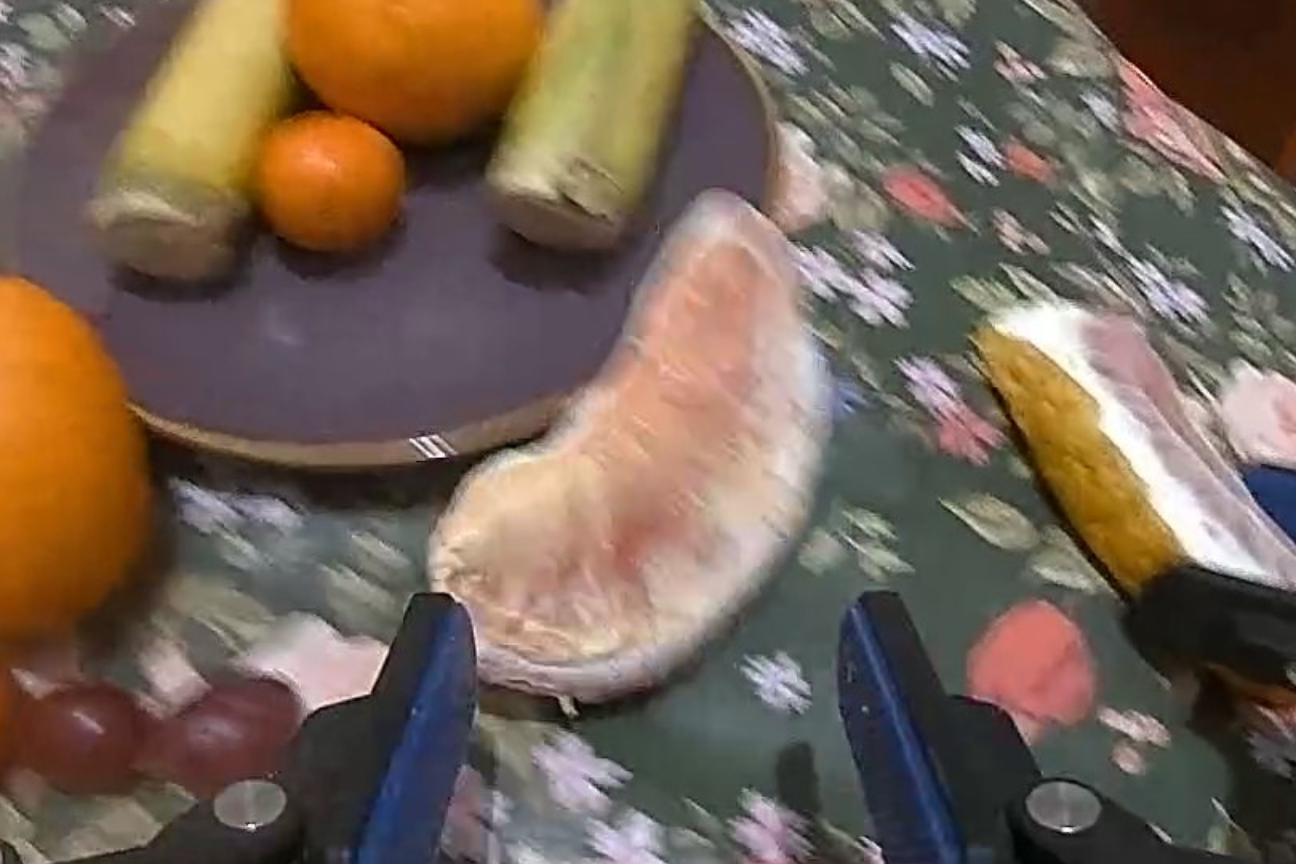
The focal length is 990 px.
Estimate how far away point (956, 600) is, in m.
0.18
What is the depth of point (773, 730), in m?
0.16
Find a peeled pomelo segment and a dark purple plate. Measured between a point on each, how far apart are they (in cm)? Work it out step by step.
Peeled pomelo segment: pixel (600, 554), depth ≈ 15.5 cm
Dark purple plate: pixel (450, 338), depth ≈ 21.0 cm
Gap across the image ≈ 5.1 cm
Depth gap = 21.0 - 15.5 = 5.5 cm
Straight-line distance = √(gap across the image² + depth gap²) = √(5.1² + 5.5²) = 7.5 cm
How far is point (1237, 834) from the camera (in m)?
0.15
